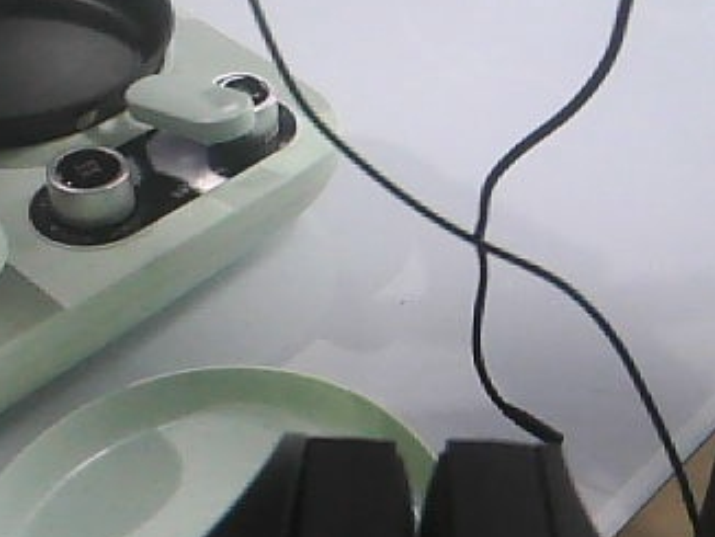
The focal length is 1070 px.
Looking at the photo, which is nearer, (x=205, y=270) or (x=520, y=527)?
(x=520, y=527)

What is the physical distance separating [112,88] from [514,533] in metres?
0.44

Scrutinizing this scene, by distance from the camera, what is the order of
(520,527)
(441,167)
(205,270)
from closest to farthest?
(520,527)
(205,270)
(441,167)

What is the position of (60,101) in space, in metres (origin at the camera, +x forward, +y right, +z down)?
(0.493, -0.133, -0.075)

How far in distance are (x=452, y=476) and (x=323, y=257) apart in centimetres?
44.0

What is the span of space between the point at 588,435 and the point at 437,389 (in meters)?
0.07

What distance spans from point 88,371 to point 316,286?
0.375 feet

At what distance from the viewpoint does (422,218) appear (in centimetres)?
56.6

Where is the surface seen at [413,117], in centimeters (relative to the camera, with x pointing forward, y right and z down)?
(62.7, 3.3, -8.8)

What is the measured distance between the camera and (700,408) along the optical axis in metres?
0.48

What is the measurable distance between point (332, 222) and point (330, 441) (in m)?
0.45

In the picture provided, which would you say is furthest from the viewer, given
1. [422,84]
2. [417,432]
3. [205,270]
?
[422,84]

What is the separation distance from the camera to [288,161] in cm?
50.0

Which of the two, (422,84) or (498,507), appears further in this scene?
(422,84)

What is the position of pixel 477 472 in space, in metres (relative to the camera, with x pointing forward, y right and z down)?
(0.103, 0.012, 0.020)

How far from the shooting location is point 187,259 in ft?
1.53

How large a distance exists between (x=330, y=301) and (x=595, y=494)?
0.16 metres

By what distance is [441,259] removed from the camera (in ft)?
1.78

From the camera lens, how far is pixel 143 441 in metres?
0.45

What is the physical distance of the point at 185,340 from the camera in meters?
0.50

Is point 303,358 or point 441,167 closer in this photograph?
point 303,358

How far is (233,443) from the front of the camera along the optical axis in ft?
1.47

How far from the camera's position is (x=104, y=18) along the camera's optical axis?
585mm
